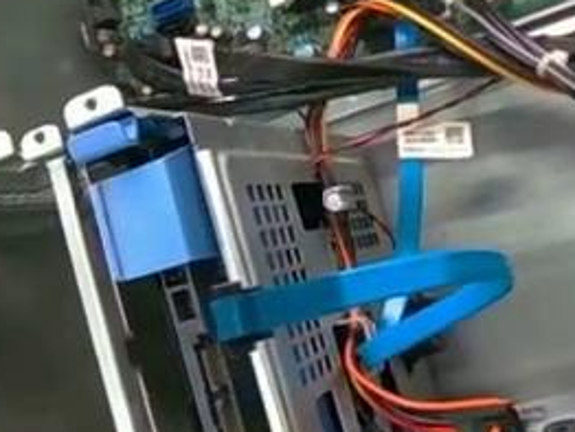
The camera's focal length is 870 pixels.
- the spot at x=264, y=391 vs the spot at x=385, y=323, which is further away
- The spot at x=385, y=323
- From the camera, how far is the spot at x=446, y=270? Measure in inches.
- Approximately 7.2 inches
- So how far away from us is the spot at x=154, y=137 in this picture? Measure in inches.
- Approximately 9.1 inches
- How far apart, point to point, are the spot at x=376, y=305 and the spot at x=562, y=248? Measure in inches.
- Approximately 3.5 inches
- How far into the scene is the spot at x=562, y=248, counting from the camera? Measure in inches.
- Approximately 13.1 inches
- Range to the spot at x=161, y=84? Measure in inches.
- Approximately 12.2 inches
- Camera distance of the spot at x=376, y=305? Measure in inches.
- Approximately 11.6 inches
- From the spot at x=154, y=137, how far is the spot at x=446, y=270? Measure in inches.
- Approximately 3.5 inches
